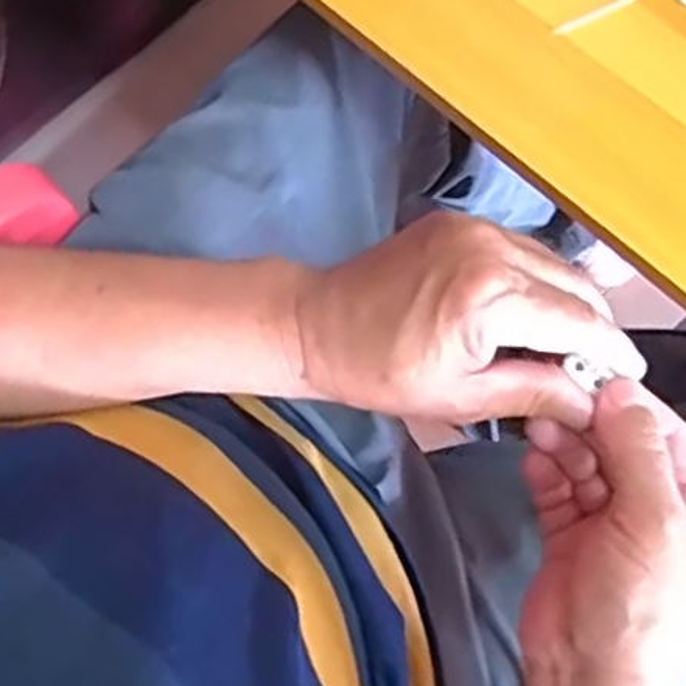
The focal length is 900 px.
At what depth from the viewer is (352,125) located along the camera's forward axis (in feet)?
1.89

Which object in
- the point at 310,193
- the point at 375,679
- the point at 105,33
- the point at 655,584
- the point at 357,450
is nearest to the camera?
the point at 655,584

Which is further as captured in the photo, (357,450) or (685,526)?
(357,450)

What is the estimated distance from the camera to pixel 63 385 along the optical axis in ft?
1.17

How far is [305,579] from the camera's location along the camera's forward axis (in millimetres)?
357

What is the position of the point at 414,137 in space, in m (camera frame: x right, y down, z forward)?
(0.052, -0.150, 0.650)

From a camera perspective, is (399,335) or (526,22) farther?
(526,22)

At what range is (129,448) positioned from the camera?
360mm

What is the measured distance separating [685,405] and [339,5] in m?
0.30

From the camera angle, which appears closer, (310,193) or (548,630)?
(548,630)

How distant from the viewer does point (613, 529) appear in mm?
339

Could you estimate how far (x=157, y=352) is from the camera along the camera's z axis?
355mm

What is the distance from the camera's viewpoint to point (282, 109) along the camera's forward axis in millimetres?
557

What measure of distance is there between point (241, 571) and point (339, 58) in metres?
0.36

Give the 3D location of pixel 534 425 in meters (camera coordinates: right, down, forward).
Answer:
(0.079, 0.034, 0.381)

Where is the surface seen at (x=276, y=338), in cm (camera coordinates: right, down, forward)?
(-2.7, -0.2, 35.6)

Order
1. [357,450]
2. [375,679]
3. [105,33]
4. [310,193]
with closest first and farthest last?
[375,679] < [357,450] < [310,193] < [105,33]

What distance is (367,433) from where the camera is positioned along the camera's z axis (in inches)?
19.15

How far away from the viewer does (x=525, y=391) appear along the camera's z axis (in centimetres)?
36.0

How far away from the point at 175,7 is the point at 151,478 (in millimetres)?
827

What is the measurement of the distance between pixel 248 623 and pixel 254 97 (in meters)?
0.35

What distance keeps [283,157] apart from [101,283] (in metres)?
0.22

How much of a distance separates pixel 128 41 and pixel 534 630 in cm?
85.5
